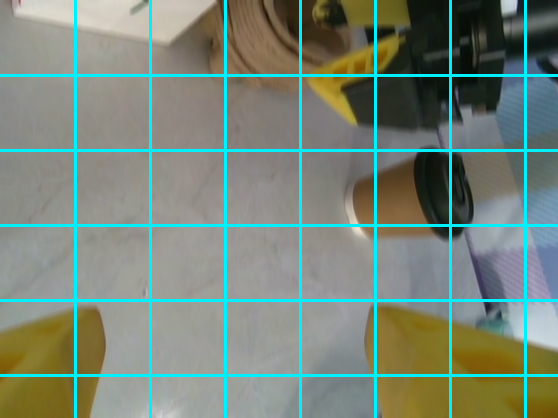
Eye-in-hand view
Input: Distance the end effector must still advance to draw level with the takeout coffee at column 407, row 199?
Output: 0.247 m
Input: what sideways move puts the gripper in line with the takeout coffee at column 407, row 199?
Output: 0.162 m to the right
